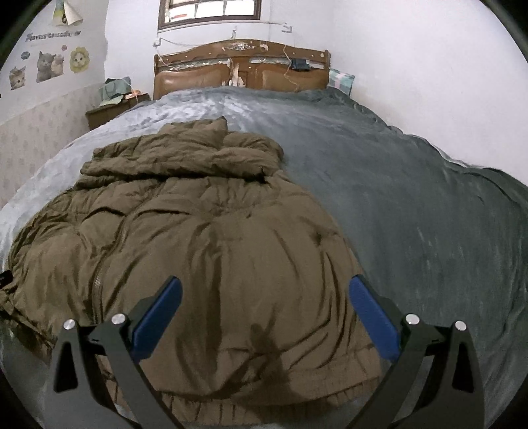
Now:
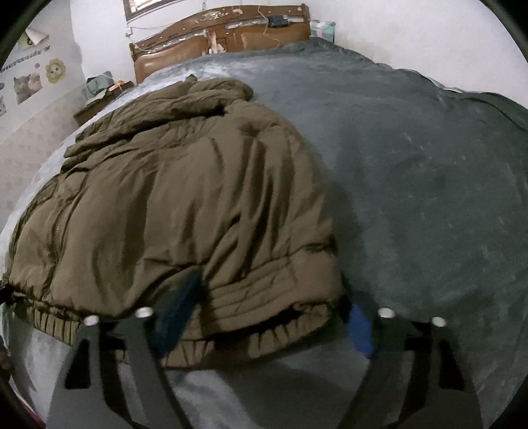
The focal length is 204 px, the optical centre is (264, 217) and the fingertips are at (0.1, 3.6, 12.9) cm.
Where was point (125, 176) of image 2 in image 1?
[193, 257]
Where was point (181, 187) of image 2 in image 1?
[259, 285]
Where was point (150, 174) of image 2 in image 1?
[217, 258]
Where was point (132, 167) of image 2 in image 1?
[196, 245]
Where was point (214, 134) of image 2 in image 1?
[273, 225]
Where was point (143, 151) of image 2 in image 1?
[199, 223]
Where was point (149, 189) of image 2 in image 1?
[219, 276]
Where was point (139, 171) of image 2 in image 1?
[205, 253]
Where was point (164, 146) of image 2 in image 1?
[210, 211]
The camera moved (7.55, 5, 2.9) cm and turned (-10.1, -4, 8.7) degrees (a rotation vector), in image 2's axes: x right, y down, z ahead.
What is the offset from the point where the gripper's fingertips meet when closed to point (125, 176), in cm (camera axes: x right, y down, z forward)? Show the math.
In image 1: (193, 257)
Lens distortion: too large to triangulate
Depth by eye ≈ 14.4 cm
Right of the camera ≈ -12.0 cm
Down from the camera ≈ -3.5 cm
Offset = (right, down, depth) - fingertips = (-12.0, -3.5, 14.4) - (0.1, 3.6, 12.9) = (-12.1, -7.1, 1.5) cm
Between the fingers? no
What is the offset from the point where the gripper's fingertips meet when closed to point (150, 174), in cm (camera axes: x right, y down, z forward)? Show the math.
In image 1: (217, 258)
Lens distortion: too large to triangulate
Depth by eye ≈ 15.4 cm
Right of the camera ≈ -9.9 cm
Down from the camera ≈ -3.7 cm
Offset = (right, down, depth) - fingertips = (-9.9, -3.7, 15.4) - (0.1, 3.6, 12.9) = (-10.0, -7.3, 2.5) cm
Between the fingers? no
